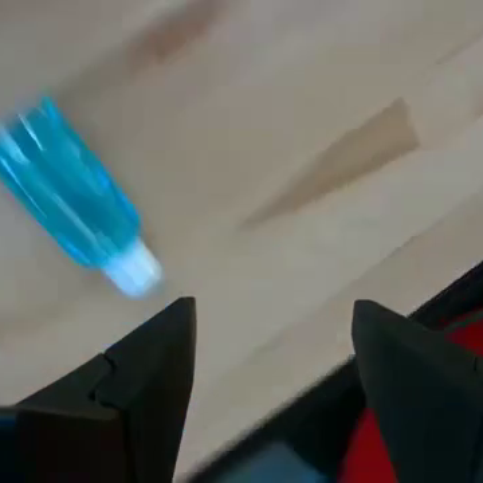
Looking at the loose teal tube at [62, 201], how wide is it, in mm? roughly 37 mm
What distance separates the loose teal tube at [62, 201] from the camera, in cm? roughly 19.1 cm
